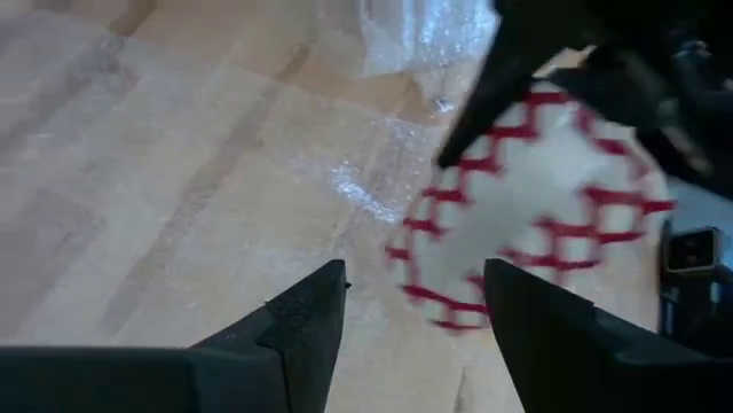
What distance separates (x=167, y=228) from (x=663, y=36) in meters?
0.269

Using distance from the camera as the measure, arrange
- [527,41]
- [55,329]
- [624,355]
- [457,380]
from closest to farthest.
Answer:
[624,355] → [527,41] → [55,329] → [457,380]

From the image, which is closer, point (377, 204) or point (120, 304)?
point (120, 304)

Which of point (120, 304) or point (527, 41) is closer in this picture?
point (527, 41)

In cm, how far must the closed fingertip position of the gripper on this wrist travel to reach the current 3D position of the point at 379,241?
17.8

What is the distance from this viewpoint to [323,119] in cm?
30.6

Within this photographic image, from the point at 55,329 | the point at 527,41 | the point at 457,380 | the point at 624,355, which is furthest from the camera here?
the point at 457,380

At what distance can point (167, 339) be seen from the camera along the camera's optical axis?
0.717 feet

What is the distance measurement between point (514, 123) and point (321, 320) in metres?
0.117

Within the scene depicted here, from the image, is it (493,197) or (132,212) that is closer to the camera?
(493,197)

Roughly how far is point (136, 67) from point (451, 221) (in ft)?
0.827

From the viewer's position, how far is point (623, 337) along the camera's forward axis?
61 millimetres

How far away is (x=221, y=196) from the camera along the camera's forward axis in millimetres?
257

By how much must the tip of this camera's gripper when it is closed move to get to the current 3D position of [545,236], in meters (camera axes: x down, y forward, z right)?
(-0.008, 0.046, 0.064)

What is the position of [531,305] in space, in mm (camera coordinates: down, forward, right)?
(20, 76, 33)

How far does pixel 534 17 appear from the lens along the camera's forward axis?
0.137 metres

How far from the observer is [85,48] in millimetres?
257

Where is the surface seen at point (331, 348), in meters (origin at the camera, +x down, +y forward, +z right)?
(0.033, 0.088, -0.009)

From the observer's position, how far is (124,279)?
0.220m

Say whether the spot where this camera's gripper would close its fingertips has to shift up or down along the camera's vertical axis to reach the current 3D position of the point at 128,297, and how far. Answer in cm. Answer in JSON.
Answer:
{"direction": "down", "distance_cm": 3.3}

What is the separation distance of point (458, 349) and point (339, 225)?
0.131 meters

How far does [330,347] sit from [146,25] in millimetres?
304

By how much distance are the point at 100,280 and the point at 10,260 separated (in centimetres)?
4.5

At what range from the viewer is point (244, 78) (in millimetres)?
293

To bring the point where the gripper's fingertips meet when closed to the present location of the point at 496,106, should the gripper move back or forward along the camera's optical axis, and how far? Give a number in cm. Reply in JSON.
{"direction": "forward", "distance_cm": 4.3}

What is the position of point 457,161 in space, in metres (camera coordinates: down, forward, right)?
(-0.022, 0.165, 0.039)

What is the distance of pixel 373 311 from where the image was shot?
0.877 ft
